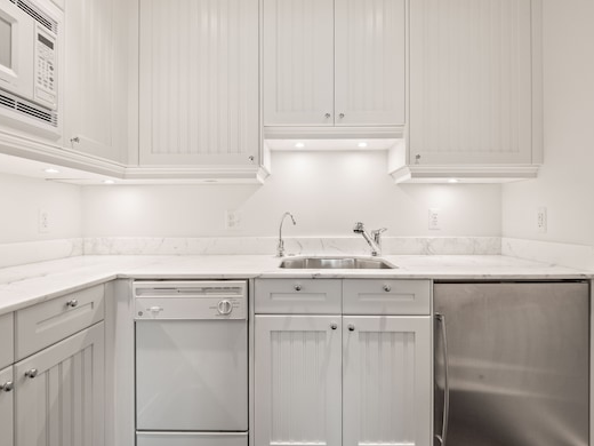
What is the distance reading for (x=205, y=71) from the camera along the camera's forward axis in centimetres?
191

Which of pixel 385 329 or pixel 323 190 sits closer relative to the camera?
pixel 385 329

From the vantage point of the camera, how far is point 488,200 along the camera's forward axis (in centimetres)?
225

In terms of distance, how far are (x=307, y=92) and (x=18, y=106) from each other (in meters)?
1.26

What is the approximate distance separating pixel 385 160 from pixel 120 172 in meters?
1.58

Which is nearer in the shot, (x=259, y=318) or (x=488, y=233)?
(x=259, y=318)

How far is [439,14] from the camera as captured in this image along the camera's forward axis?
1.87m

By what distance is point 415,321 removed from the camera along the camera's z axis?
1.55m

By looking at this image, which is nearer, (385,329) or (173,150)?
(385,329)

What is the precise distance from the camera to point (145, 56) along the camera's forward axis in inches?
75.7

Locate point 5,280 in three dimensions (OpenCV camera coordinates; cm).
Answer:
(-113, 22, 138)

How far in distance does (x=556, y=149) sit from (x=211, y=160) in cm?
179

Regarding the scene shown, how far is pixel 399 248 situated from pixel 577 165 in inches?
39.3

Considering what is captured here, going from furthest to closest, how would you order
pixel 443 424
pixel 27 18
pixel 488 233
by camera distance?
pixel 488 233 > pixel 443 424 > pixel 27 18

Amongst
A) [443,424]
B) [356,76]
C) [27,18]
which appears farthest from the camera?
[356,76]

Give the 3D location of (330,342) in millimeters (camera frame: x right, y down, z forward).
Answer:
(150, 533, 1571)

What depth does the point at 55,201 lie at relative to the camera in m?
2.01

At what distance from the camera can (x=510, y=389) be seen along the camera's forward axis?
5.02ft

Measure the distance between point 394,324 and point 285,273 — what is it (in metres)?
0.53

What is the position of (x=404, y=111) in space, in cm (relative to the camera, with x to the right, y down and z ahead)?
(58, -60, 189)

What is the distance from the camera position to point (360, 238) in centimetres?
225

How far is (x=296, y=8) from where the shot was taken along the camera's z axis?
6.18 ft

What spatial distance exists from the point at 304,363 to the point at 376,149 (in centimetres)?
137
